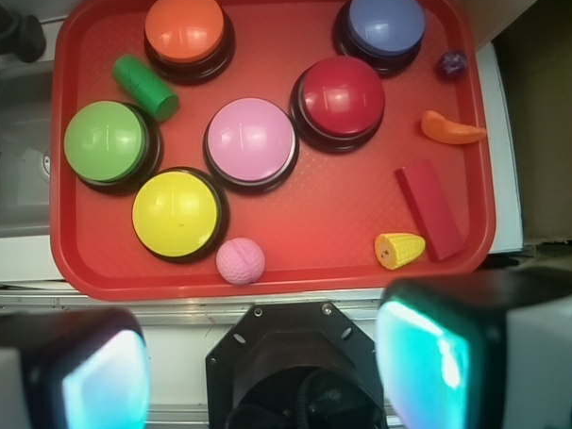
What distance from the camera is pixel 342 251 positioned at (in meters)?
0.29

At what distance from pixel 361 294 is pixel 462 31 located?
28.1cm

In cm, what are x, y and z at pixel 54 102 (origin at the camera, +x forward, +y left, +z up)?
(26.9, 21.8, 10.7)

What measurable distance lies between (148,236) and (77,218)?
8.7 cm

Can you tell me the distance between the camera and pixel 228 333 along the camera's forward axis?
26.4 cm

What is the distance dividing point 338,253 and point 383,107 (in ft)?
0.45

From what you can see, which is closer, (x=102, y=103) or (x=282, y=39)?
(x=102, y=103)

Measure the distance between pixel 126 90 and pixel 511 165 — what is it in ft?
1.27

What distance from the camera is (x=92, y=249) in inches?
10.77

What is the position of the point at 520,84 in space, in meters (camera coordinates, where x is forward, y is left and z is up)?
(0.314, -0.246, 0.136)

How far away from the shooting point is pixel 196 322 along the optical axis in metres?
0.28

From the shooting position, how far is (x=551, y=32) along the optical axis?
0.27m

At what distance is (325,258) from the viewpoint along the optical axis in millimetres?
291

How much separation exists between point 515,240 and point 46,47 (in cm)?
51.6

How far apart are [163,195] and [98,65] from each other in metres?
0.16

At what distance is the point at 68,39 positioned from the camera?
27.5 cm

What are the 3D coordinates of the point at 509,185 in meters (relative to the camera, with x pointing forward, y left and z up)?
(0.315, -0.228, 0.030)

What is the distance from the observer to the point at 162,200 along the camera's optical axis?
0.25m

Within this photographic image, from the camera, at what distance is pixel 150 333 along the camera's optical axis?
0.896 feet
